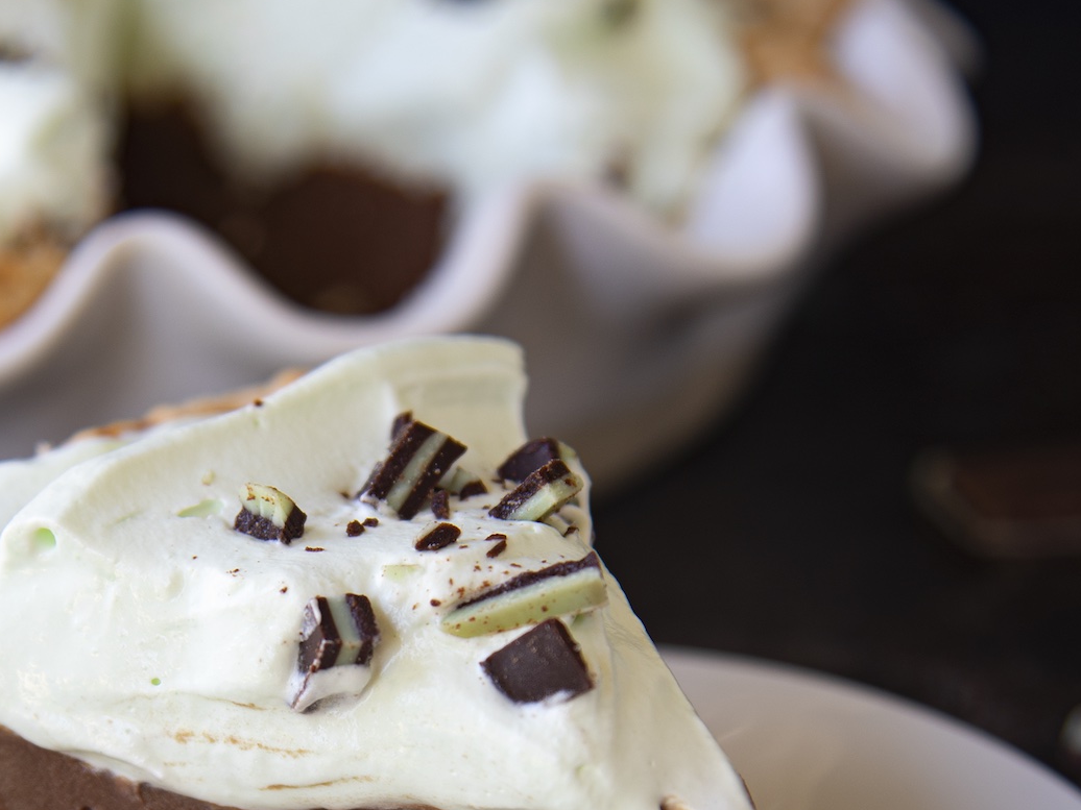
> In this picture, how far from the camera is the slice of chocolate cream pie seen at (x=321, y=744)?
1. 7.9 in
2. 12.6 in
2. 12.6 in
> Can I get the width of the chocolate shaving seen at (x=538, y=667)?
0.4 in
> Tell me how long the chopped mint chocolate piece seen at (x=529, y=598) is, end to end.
0.7 in
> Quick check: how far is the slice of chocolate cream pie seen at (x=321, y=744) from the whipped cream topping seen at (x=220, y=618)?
0.7 in
